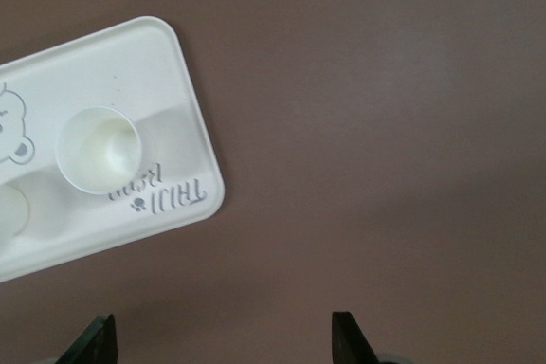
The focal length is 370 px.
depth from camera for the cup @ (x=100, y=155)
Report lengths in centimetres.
39.8 centimetres
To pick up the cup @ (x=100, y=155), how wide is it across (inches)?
3.3 inches
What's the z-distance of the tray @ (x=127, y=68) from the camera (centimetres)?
39.2 centimetres
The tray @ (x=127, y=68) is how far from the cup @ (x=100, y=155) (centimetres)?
9.9 centimetres
